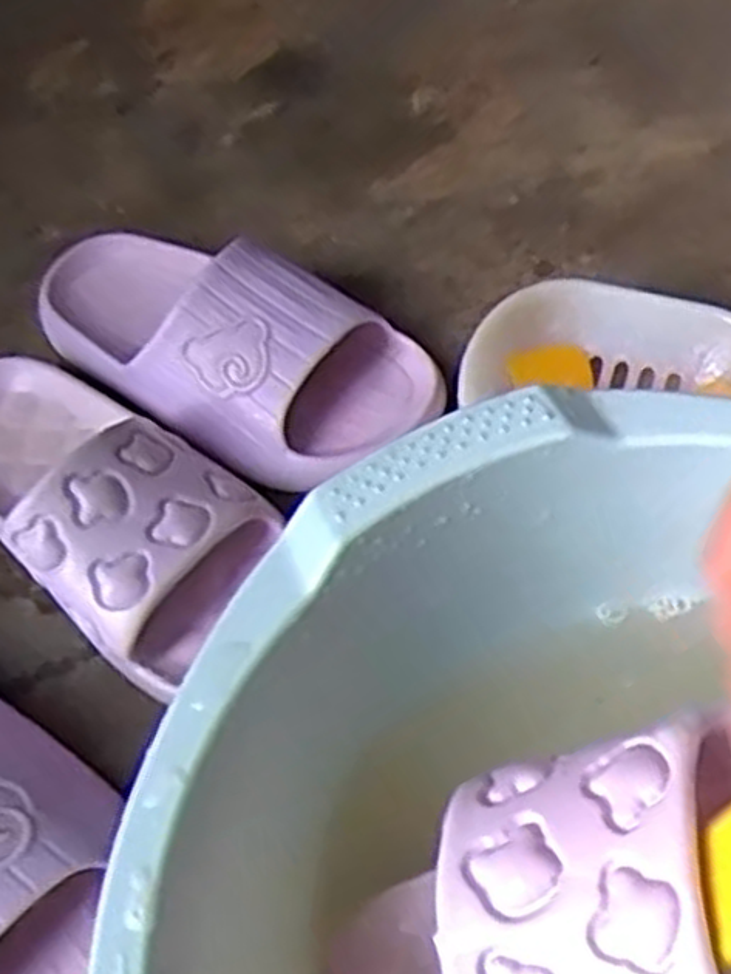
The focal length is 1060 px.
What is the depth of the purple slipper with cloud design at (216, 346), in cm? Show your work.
Endpoints: (66, 248), (391, 442)
Physical size: about 20.5 cm
Apparent size = sqrt((391 - 66)^2 + (442 - 248)^2) = 378 px
Distance = focal length * physical size / apparent size = 1060 * 20.5 / 378 = 57.5 cm
